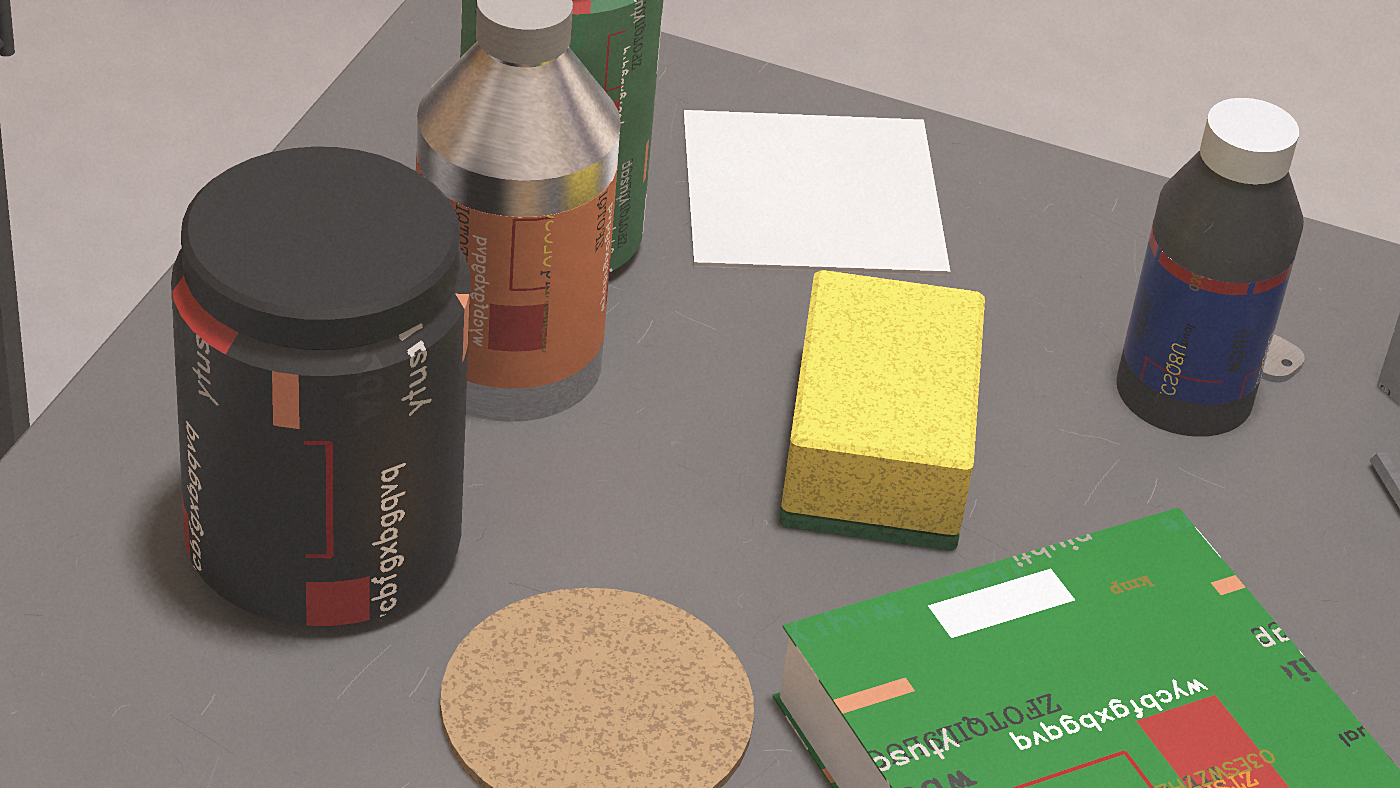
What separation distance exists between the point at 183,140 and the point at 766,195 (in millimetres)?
1505

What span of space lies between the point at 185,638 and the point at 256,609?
2.4cm

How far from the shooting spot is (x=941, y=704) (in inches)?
33.01

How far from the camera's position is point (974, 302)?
970 mm

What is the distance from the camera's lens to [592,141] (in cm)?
90.6

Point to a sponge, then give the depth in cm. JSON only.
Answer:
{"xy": [885, 411], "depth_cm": 92.4}

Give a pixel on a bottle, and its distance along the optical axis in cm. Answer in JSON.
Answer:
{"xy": [1214, 275], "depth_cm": 94.1}

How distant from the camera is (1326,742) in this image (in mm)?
840

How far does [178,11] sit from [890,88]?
663mm

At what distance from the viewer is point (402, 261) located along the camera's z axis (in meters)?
0.820

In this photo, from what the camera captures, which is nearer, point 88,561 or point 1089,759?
point 1089,759

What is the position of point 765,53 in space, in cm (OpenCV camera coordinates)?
(6.1, -31.8, 266.2)

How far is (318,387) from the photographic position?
0.813 meters

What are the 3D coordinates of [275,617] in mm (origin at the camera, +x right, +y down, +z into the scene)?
(-131, 69, 877)

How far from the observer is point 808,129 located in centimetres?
110.1

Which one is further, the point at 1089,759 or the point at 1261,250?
the point at 1261,250

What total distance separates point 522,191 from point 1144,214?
0.949ft

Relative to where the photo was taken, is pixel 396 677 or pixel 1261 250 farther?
pixel 1261 250

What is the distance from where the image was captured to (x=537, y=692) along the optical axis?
86.7 centimetres
